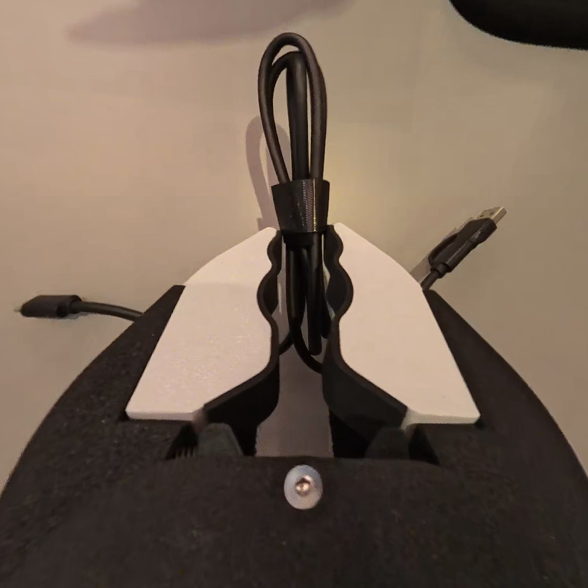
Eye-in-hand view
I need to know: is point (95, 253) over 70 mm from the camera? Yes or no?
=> Yes.
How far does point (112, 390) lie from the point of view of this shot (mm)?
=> 71
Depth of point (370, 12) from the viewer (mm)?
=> 169
